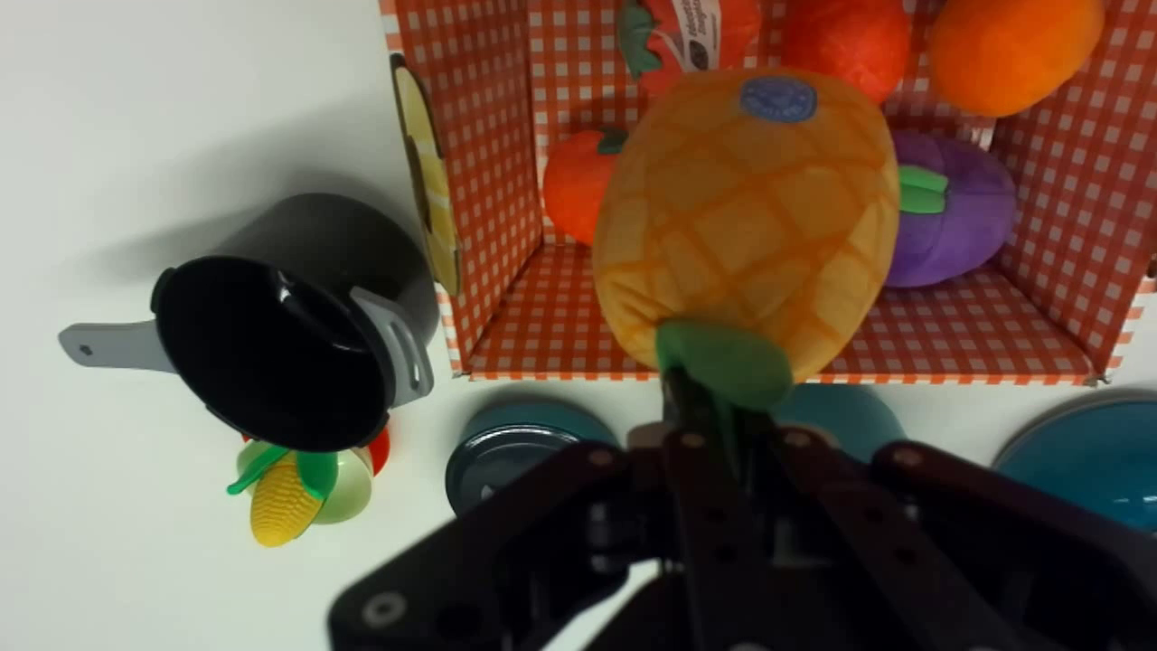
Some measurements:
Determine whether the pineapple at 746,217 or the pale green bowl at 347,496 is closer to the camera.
the pineapple
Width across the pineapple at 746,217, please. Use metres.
0.073 m
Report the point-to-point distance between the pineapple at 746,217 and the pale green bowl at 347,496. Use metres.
0.338 m
